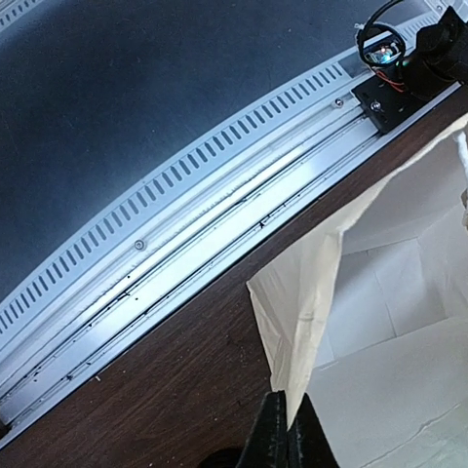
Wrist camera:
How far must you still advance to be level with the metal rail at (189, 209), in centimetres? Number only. 24.7
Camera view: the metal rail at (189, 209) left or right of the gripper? left
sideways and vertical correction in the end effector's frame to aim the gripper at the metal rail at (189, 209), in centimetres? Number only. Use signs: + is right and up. (-9.5, -2.3)
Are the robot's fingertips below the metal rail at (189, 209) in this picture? yes
